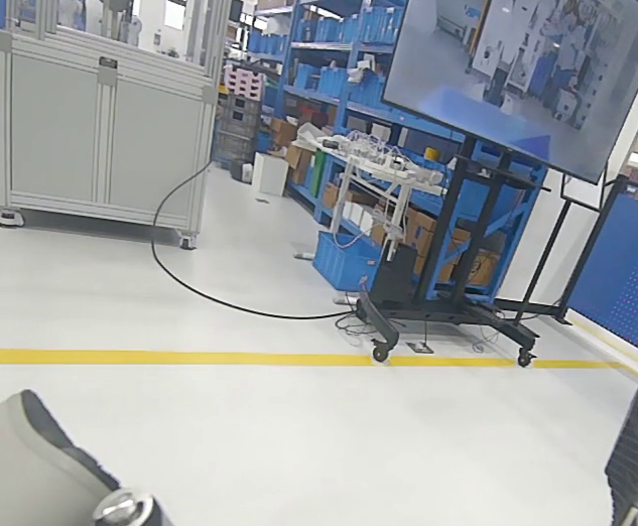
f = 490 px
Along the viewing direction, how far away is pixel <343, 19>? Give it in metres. Approximately 4.69m.
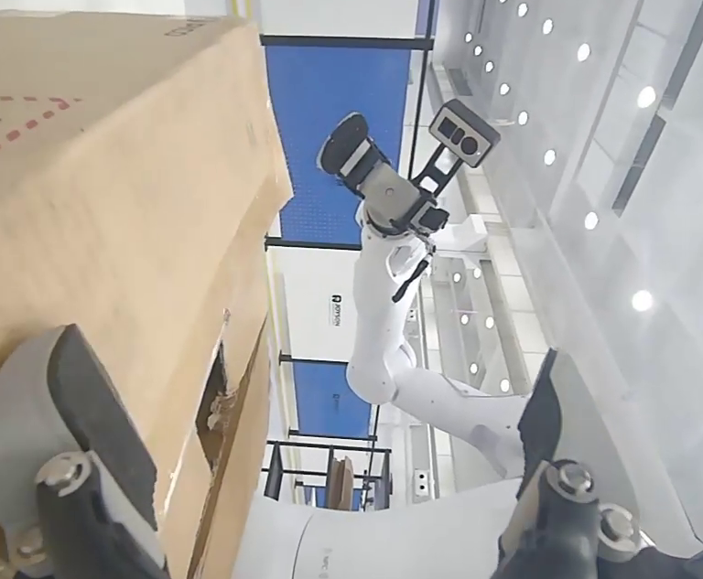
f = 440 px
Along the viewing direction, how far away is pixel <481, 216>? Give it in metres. Approximately 7.00m.
